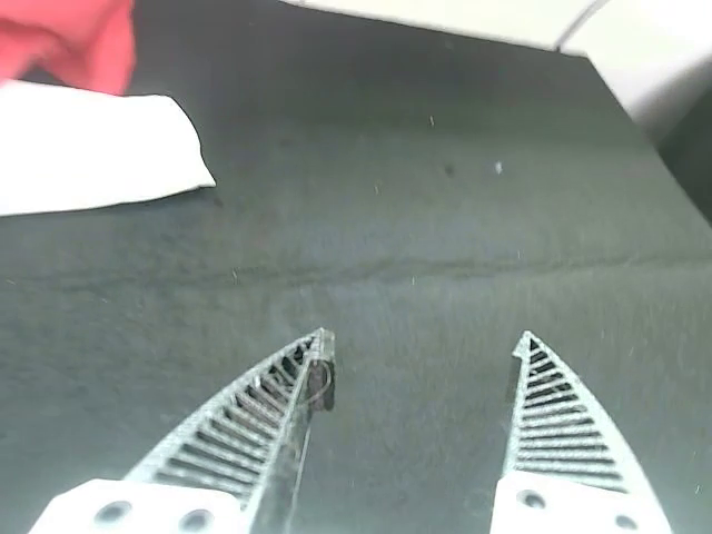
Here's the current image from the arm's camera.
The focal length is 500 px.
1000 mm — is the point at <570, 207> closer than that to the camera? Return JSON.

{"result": true}

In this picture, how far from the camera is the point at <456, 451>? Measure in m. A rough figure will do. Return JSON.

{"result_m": 0.27}

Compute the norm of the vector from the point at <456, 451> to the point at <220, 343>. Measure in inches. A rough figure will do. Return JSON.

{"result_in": 5}

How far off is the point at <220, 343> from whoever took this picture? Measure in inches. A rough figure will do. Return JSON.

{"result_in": 11}

